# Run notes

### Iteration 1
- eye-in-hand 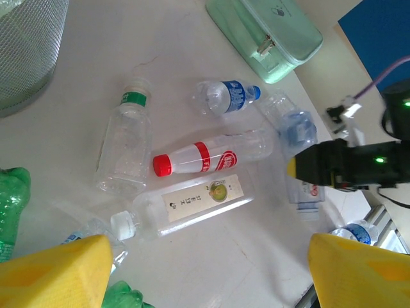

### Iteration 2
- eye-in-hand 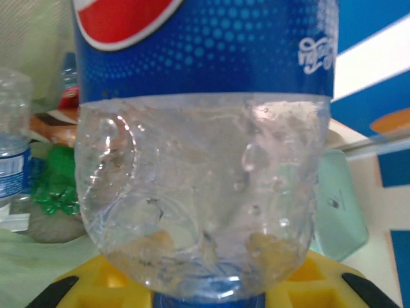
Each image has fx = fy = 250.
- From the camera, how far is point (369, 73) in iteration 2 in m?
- 0.460 metres
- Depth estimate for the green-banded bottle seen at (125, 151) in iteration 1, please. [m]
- 0.311 metres

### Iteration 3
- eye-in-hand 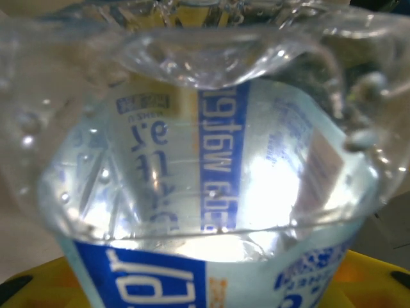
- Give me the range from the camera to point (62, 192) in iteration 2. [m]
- 0.301 metres

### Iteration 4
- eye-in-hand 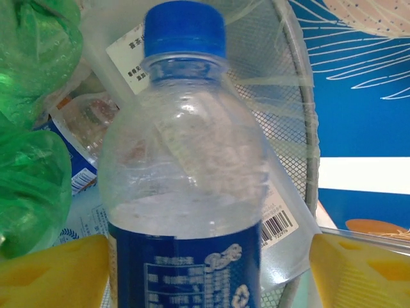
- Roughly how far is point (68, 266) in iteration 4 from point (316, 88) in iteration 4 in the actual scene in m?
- 0.364 metres

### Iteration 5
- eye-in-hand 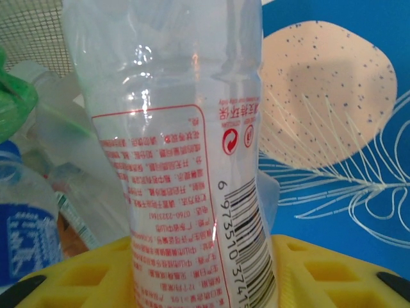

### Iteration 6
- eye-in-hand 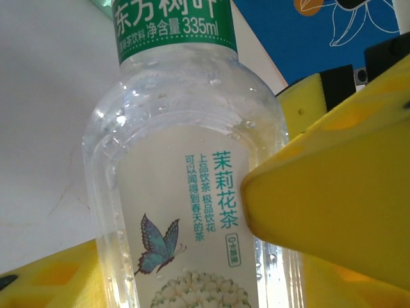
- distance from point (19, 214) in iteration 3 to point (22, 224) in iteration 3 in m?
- 0.015 metres
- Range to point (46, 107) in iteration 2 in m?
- 0.323 metres
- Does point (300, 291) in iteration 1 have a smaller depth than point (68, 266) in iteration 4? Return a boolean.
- false
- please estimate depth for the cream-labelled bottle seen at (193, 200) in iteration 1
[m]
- 0.315 metres
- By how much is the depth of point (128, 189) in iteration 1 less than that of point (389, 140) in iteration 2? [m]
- 0.371 metres
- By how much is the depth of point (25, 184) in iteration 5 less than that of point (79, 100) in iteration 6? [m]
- 0.231 metres
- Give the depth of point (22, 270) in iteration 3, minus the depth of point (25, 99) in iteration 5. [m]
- 0.167 metres
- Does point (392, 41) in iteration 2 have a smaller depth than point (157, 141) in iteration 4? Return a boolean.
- false
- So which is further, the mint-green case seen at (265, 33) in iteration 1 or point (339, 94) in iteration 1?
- point (339, 94) in iteration 1
